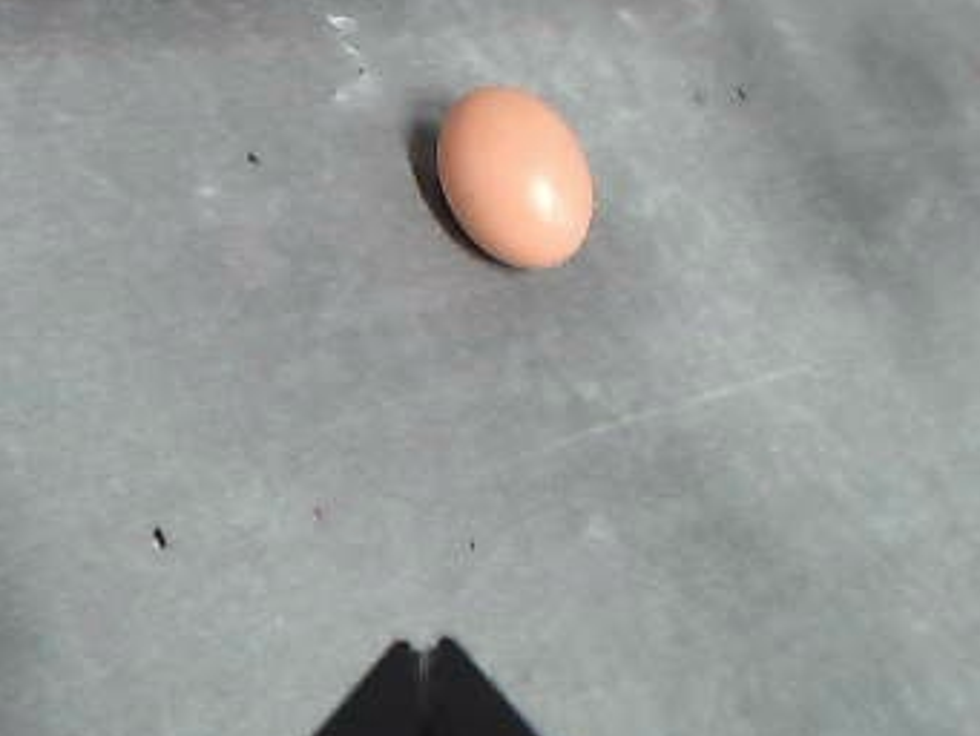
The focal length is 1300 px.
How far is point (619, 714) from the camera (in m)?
0.357
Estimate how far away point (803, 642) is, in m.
0.398
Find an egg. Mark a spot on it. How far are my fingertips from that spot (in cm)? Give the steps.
Where the fingertips would meet: at (437, 674), depth ≈ 12.3 cm
Egg: at (510, 156), depth ≈ 38.8 cm
Ahead = object depth - fingertip depth = 38.8 - 12.3 = 26.5 cm
Right of the fingertips ≈ 2.4 cm
Down from the fingertips ≈ -9.1 cm
Total distance = sqrt(ahead^2 + right^2 + down^2) = sqrt(26.5^2 + 2.4^2 + (-9.1)^2) = 28.1 cm
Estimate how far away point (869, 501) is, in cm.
43.9
